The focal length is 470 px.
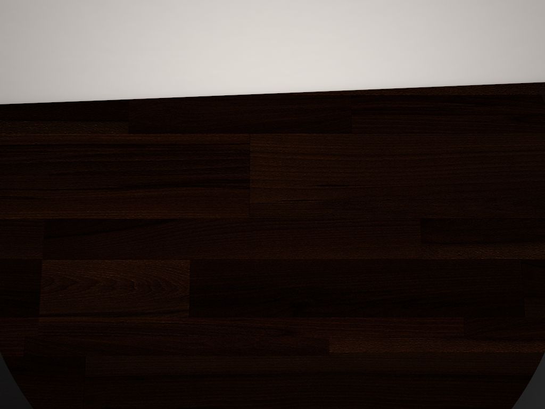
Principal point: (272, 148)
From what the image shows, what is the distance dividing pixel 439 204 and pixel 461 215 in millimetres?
24

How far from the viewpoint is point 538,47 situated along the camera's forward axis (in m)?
0.29

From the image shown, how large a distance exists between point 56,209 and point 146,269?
0.11 meters

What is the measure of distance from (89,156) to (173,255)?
0.13 m

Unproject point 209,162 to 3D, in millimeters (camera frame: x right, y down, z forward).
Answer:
(-64, 15, 478)

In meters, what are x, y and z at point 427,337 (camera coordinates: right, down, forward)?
(0.15, 0.18, 0.46)

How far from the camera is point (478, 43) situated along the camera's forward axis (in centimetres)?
27

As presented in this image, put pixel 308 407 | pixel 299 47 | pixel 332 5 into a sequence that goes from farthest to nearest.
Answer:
pixel 308 407, pixel 299 47, pixel 332 5

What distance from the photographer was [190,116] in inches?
19.0

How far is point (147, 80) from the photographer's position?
322 mm

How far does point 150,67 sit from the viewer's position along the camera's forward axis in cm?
29

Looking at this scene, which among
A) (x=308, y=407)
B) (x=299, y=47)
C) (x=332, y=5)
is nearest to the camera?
(x=332, y=5)

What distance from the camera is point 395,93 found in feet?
1.60

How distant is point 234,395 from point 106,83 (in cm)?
32

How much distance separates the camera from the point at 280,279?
18.3 inches

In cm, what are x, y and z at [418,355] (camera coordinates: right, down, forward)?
(14, 20, 46)

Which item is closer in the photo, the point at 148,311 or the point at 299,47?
the point at 299,47

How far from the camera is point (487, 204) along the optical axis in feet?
1.55

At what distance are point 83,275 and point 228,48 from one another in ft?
1.04

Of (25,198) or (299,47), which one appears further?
(25,198)

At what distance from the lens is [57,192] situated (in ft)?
1.56

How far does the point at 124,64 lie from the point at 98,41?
0.14ft

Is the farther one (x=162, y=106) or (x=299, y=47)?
(x=162, y=106)
